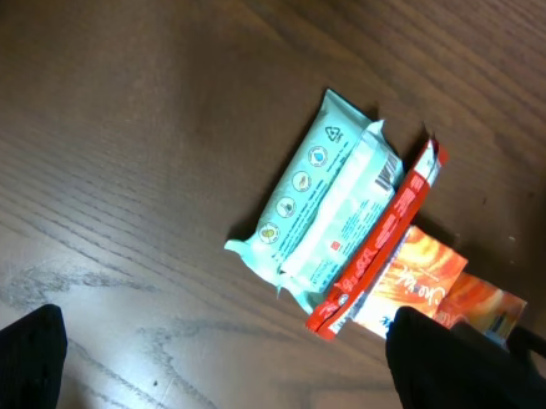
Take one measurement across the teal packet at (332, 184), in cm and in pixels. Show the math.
True size ≈ 12.3 cm
Edges: (268, 282), (373, 122)
Size in the image = sqrt((373 - 268)^2 + (282 - 122)^2) = 191 px
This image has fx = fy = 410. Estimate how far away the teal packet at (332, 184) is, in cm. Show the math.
Distance = focal length * true size / size in the image = 410 * 12.3 / 191 = 26.4 cm
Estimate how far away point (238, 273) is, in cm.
27.6
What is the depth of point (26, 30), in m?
0.245
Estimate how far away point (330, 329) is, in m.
0.257
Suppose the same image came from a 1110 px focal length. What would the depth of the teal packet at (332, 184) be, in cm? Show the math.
Distance = focal length * true size / size in the image = 1110 * 12.3 / 191 = 71.5 cm
